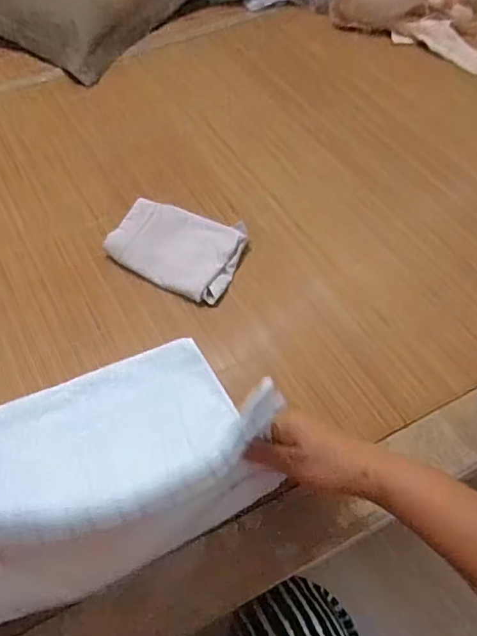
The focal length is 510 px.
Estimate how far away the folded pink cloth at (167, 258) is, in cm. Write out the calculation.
Opposite edges: (111, 231), (232, 280)
Real size ≈ 16.5 cm
Size in pixels = √((232 - 111)² + (280 - 231)²) = 131 px
Depth = focal length × real size / size in pixels = 510 × 16.5 / 131 = 64.2 cm
